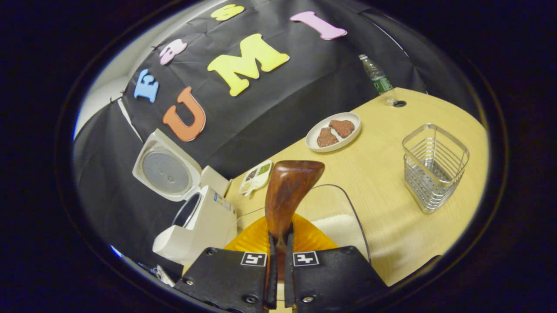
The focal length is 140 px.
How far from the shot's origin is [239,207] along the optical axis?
18.72 inches

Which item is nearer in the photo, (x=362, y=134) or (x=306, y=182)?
(x=306, y=182)

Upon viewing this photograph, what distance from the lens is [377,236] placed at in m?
0.144

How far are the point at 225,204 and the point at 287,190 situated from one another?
339mm

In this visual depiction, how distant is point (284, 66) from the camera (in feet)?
1.663

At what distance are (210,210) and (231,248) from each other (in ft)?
0.853

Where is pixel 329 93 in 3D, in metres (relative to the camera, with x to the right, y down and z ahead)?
(0.234, -0.356, 0.557)

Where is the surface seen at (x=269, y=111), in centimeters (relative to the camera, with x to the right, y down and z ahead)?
(-4.8, -26.1, 62.6)

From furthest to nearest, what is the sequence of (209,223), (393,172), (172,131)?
1. (172,131)
2. (209,223)
3. (393,172)

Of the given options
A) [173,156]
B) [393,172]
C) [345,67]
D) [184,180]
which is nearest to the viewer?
[393,172]

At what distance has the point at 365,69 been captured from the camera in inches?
12.30

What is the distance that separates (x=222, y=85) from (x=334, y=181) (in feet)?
2.259

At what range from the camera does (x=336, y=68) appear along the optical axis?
1.585 feet

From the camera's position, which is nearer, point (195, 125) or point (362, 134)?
point (362, 134)

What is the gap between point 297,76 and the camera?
20.80 inches

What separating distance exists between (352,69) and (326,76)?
155mm

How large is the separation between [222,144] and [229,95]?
30.4cm

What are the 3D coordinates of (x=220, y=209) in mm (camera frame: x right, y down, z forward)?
(-155, 146, 321)

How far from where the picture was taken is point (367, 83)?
50.0cm

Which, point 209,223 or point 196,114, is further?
point 196,114

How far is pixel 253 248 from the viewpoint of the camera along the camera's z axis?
0.075 meters

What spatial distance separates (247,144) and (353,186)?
1.905 feet

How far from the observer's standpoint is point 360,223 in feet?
0.602
